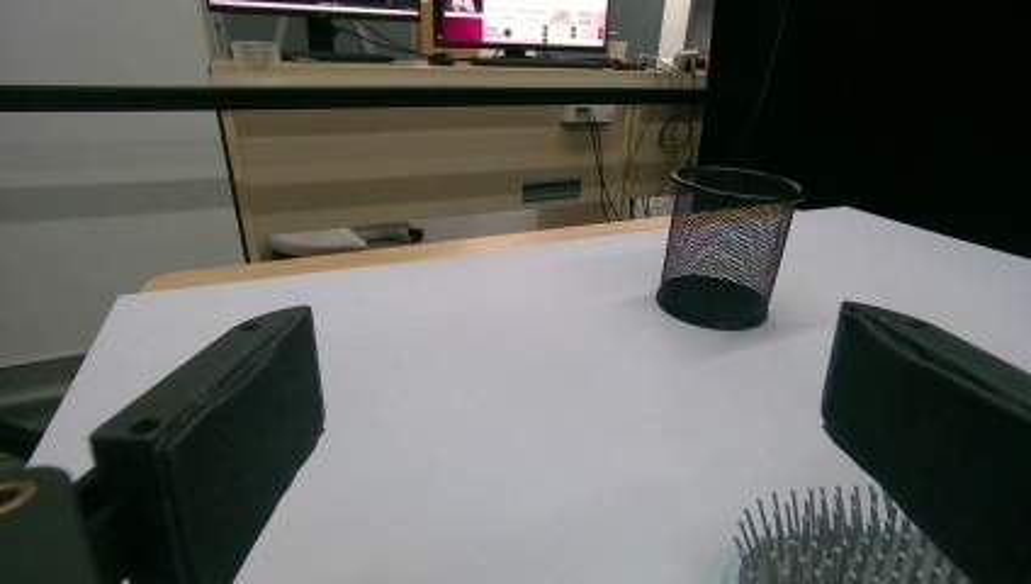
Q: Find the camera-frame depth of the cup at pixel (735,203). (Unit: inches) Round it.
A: 13
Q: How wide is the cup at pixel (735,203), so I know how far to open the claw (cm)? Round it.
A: 7
